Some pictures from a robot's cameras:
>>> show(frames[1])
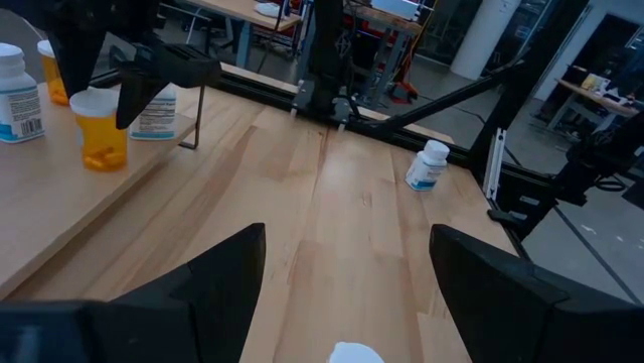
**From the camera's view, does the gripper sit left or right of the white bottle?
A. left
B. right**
B

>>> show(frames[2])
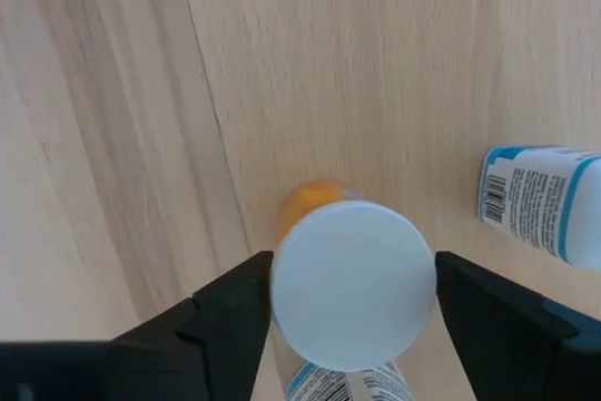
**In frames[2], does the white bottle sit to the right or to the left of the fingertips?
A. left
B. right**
B

